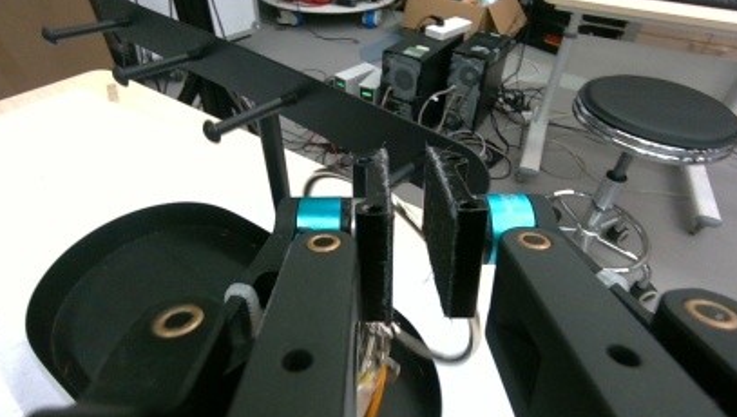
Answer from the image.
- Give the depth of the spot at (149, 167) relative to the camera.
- 0.42 meters
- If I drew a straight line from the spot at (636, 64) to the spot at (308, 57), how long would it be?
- 1.57 meters
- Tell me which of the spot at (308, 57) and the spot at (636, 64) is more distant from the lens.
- the spot at (308, 57)
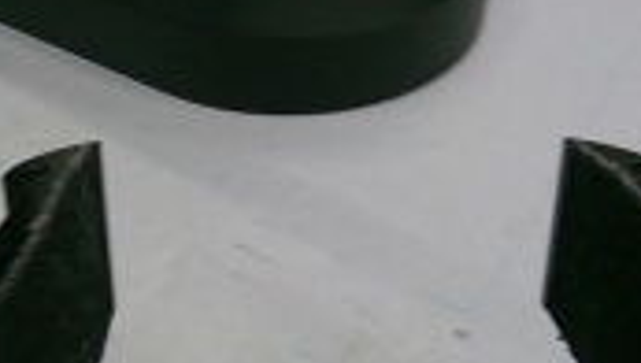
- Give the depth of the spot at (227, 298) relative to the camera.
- 0.21 meters
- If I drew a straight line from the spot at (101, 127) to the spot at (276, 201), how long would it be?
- 0.07 meters
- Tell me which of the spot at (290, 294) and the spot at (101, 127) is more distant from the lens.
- the spot at (101, 127)
